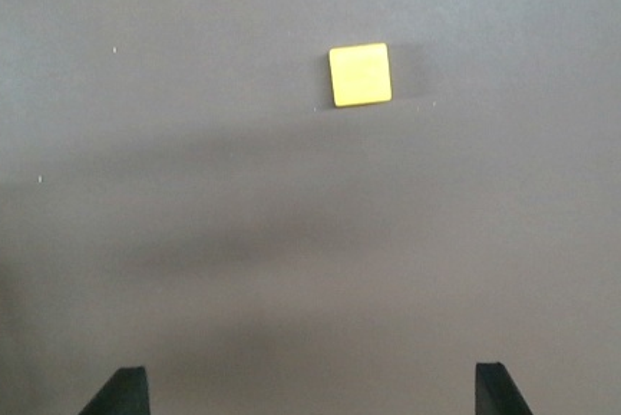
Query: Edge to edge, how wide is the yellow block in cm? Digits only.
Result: 5.0
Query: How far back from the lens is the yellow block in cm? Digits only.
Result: 48.8
